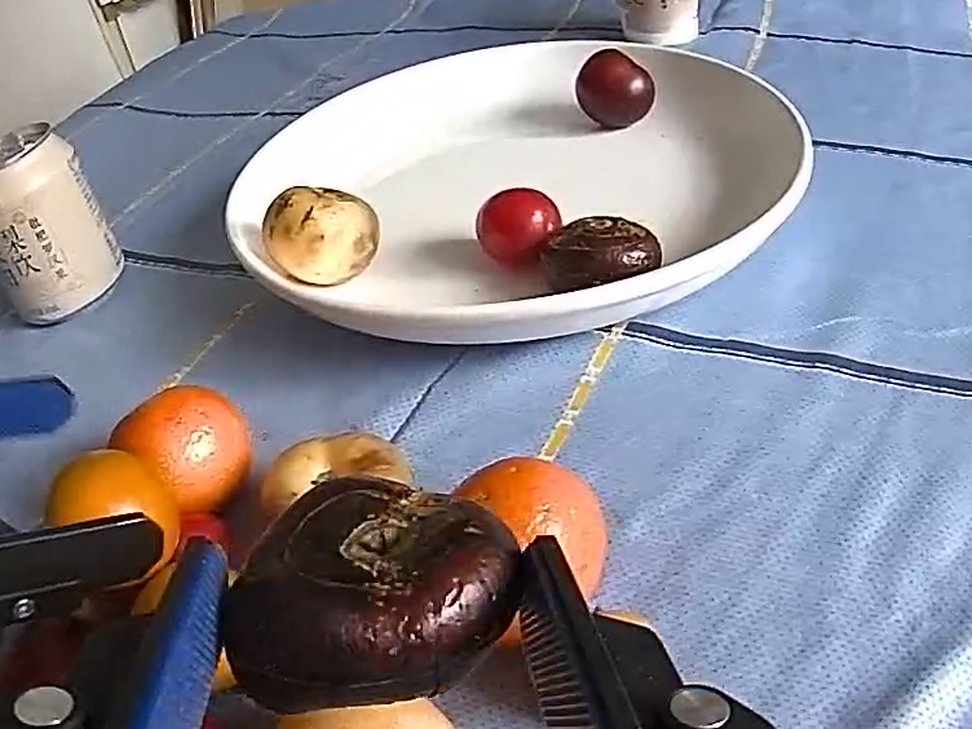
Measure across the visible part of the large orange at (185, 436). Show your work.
Actual size ≈ 3.9 cm
Opposite edges: (145, 400), (239, 485)
Apparent size = √((239 − 145)² + (485 − 400)²) = 127 px
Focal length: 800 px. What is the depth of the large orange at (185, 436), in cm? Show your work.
Depth = focal length × actual size ÷ apparent size = 800 × 3.9 ÷ 127 = 24.6 cm
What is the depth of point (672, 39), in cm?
47.9
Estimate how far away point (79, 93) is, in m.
1.519
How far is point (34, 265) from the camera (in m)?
0.362
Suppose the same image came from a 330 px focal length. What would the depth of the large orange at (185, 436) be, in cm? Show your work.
Depth = focal length × actual size ÷ apparent size = 330 × 3.9 ÷ 127 = 10.1 cm
